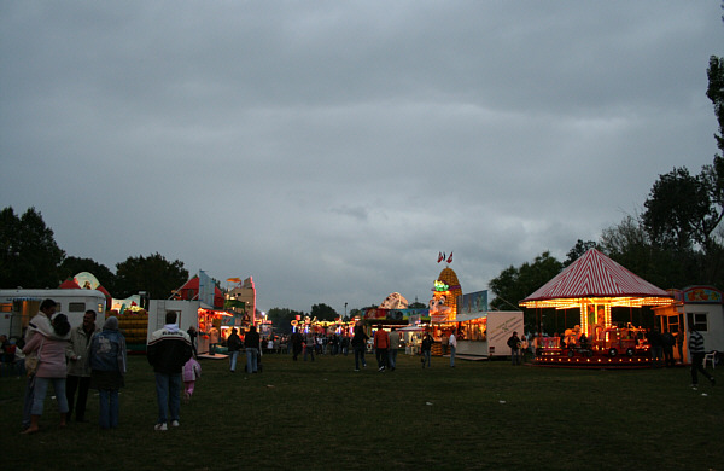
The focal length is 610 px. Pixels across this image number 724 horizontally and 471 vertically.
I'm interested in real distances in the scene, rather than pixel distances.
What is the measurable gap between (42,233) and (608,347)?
164ft

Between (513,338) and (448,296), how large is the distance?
24.1m

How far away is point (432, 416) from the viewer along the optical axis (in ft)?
33.5

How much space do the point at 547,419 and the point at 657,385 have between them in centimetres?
858

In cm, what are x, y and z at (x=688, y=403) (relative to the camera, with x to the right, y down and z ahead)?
(647, 334, 1204)

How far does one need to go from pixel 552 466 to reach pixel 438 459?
1197mm

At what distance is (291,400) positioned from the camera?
1245 centimetres

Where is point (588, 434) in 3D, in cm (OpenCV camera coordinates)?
(315, 276, 845)

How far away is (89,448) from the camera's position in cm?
715

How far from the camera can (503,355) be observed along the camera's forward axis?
120 feet

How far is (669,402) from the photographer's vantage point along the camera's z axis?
12305 millimetres

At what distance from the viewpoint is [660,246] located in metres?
56.8

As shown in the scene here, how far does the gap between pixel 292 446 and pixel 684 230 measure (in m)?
58.0

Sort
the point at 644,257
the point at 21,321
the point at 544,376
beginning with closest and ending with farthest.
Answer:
the point at 544,376 → the point at 21,321 → the point at 644,257

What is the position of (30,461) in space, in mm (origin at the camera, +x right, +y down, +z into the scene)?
(-3463, 2366, 6352)

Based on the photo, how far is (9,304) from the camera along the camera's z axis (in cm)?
2734

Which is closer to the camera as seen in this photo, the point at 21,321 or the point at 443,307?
the point at 21,321

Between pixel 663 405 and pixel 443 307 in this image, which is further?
pixel 443 307

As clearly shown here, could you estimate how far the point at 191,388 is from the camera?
12.2m

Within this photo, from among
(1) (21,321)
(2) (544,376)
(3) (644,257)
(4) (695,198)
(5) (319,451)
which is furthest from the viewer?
(4) (695,198)

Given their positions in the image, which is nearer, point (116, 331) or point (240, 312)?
point (116, 331)

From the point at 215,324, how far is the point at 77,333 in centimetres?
2939

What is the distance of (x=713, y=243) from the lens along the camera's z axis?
52.8 meters
